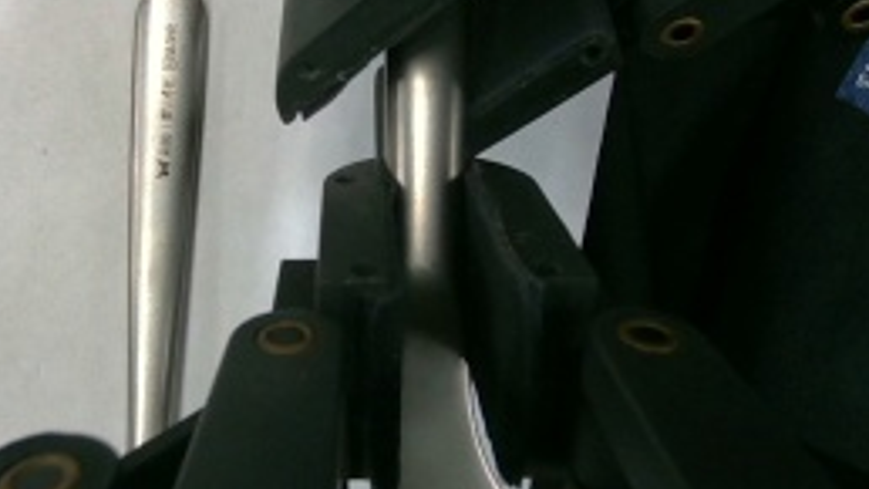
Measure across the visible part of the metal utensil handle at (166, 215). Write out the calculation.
Real size: about 1.2 cm
Opposite edges: (128, 214), (192, 217)
Size in the image = sqrt((192 - 128)^2 + (217 - 214)^2) = 64 px
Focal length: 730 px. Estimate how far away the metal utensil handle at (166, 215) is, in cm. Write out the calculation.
Distance = focal length * real size / size in the image = 730 * 1.2 / 64 = 13.7 cm
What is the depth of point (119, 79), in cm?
14.0
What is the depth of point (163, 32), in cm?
14.1
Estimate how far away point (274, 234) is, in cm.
14.4
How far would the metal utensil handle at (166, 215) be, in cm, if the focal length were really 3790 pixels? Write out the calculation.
Distance = focal length * real size / size in the image = 3790 * 1.2 / 64 = 71.1 cm
